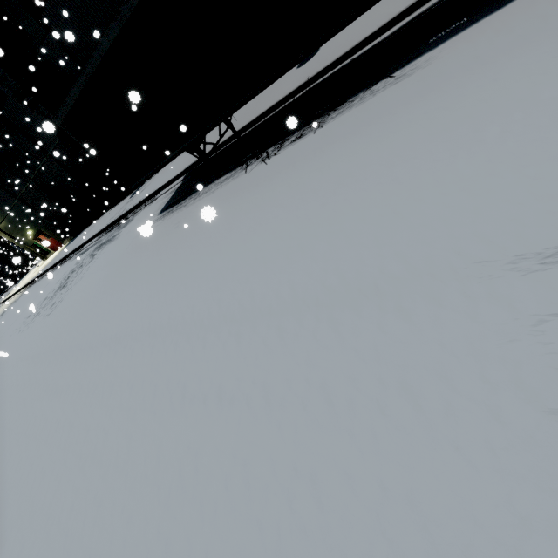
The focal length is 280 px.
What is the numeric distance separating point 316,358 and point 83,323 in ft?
25.8

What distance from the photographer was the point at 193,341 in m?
3.91

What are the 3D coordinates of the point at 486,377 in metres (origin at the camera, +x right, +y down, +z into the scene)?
(1.28, 0.61, 1.73)

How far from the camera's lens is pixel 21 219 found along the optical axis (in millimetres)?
26406

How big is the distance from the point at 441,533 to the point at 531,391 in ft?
2.94

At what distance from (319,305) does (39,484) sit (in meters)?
4.82

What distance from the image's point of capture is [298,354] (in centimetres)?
268

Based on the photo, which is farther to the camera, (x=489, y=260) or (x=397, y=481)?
(x=489, y=260)

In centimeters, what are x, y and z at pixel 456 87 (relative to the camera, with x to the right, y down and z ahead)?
(249, -269, 392)

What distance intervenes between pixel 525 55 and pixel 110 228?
18296 mm

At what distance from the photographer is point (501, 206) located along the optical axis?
237 cm

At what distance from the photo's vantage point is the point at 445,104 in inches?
150

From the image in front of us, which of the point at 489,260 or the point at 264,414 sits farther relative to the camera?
the point at 264,414

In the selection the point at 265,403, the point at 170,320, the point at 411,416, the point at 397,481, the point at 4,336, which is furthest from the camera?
the point at 4,336

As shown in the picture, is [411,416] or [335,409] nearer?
[411,416]

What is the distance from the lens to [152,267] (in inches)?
282

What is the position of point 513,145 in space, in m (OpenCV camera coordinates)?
(2.27, -1.29, 2.70)

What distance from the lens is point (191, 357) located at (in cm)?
370

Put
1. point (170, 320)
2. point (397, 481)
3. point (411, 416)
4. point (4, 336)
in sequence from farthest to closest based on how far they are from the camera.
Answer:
point (4, 336) > point (170, 320) > point (411, 416) > point (397, 481)

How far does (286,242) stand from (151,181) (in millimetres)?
16156

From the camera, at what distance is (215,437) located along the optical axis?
8.75ft

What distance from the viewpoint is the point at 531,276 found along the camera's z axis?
6.30ft

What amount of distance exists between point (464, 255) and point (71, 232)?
32307mm
